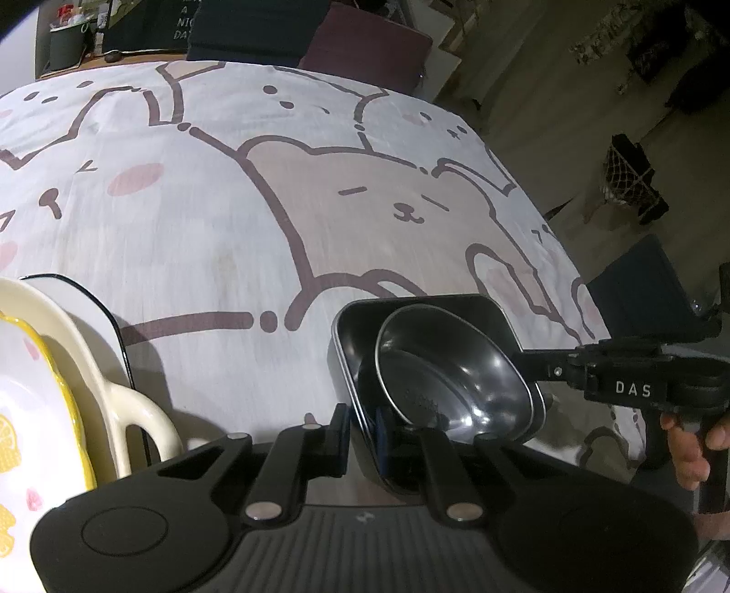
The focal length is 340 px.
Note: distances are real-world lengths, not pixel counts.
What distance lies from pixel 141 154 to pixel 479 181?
0.434 m

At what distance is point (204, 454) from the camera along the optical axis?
8.1cm

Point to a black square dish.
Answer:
[456,310]

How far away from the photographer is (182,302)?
19.1 cm

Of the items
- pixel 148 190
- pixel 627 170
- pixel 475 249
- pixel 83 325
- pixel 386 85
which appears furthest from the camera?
pixel 386 85

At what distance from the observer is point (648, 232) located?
4.944ft

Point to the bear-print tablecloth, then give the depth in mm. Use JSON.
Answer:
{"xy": [228, 219], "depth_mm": 233}

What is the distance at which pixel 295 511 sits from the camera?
6.0cm

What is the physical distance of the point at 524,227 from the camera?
0.442m

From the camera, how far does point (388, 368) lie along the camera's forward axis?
0.189 metres

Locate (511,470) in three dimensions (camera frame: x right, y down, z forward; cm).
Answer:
(3.6, 3.3, 7.2)

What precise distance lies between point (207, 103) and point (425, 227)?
28.5 centimetres

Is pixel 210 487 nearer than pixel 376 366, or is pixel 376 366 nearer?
pixel 210 487

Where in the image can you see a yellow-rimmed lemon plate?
(27,410)

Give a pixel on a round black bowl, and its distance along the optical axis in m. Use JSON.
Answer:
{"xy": [456, 378], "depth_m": 0.210}

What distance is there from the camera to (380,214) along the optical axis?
1.009ft

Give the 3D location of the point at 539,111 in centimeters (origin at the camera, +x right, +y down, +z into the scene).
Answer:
(138.7, -174.7, 199.7)

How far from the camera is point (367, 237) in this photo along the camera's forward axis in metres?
0.286

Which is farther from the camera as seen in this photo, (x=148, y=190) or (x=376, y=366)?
(x=148, y=190)

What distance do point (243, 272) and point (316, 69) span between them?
5.828 feet

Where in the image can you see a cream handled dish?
(68, 346)

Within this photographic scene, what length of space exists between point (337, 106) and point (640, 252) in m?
1.069

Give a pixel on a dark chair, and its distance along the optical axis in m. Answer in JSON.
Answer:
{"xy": [638, 283], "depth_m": 0.859}
